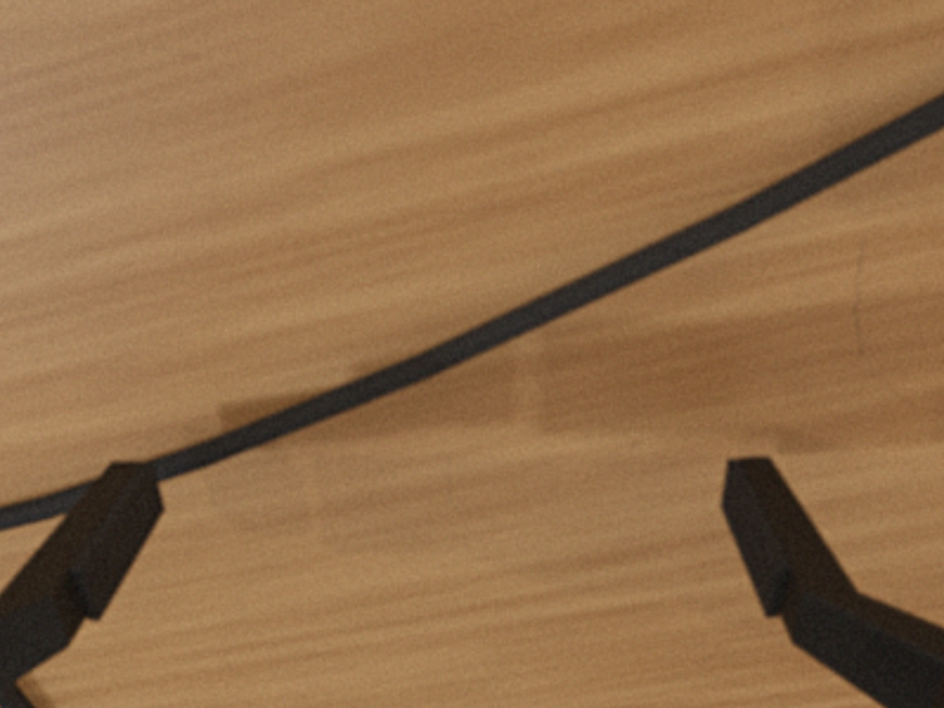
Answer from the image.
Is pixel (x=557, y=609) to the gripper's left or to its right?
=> Right, that's it.
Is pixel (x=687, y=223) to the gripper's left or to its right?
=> Right, that's it.
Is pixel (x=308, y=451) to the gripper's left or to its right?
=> Left, that's it.
